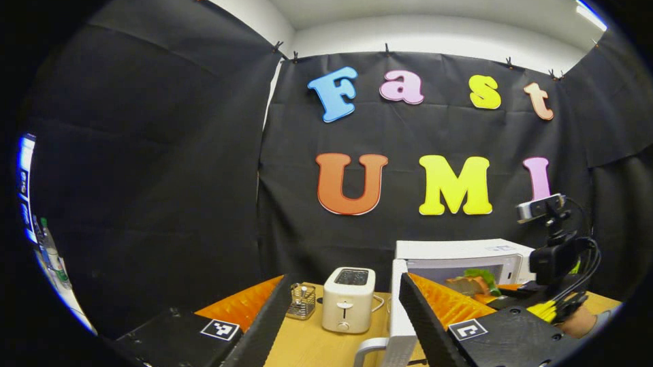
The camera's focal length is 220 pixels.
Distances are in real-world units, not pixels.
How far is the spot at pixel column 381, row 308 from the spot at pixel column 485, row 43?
236.7 cm
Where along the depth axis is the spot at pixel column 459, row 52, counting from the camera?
90.9 cm
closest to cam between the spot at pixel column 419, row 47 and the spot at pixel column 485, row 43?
the spot at pixel column 419, row 47
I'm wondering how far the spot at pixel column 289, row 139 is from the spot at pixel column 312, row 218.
43.7 cm
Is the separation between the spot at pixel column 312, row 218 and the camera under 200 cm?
yep
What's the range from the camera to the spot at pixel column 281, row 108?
105.7 cm
